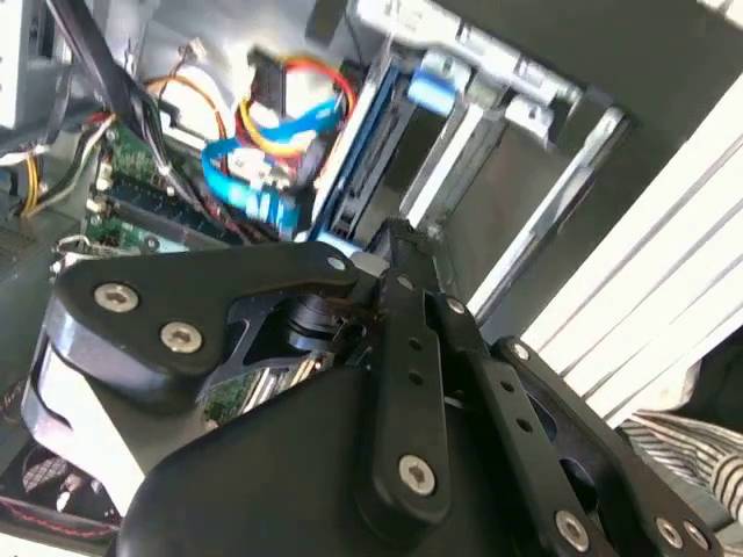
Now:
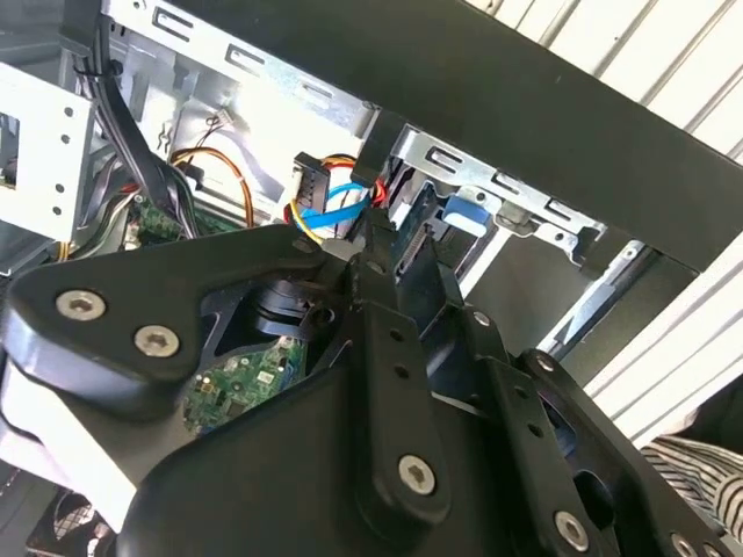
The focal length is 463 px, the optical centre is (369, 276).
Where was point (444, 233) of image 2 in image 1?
[411, 116]
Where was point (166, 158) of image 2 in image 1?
[132, 75]
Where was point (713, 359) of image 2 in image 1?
[707, 315]
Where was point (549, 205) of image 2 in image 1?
[519, 69]
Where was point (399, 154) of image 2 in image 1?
[356, 11]
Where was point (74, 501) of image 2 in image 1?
[45, 455]
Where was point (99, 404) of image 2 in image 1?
on the gripper
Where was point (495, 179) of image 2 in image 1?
[459, 37]
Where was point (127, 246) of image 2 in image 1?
[99, 185]
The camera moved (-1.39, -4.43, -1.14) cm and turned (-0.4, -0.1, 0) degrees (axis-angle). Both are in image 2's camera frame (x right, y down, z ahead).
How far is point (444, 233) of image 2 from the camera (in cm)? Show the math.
Match in image 1: (411, 116)
Lens distortion: small
Without the rotation = (411, 116) rotated by (0.4, 0.1, 0) degrees = (412, 112)
Disparity in y = 112 − 233 = -121 px
Pixels from centre = 112 − 276 = -164 px
Depth = (focal length × move down − pixels from centre × move ahead) / disparity = (463 × (-4.43) − (-164) × (-1.14)) / (-121) = (-2051.09 − 186.96) / (-121) = -2238.05 / (-121) = 18.5 cm
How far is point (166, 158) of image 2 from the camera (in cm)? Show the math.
Match in image 1: (132, 75)
Lens distortion: small
Without the rotation = (132, 75) rotated by (0.4, 0.1, 0) degrees = (132, 71)
Disparity in y = 71 − 158 = -87 px
Pixels from centre = 71 − 276 = -205 px
Depth = (focal length × move down − pixels from centre × move ahead) / disparity = (463 × (-4.43) − (-205) × (-1.14)) / (-87) = (-2051.09 − 233.7) / (-87) = -2284.79 / (-87) = 26.3 cm
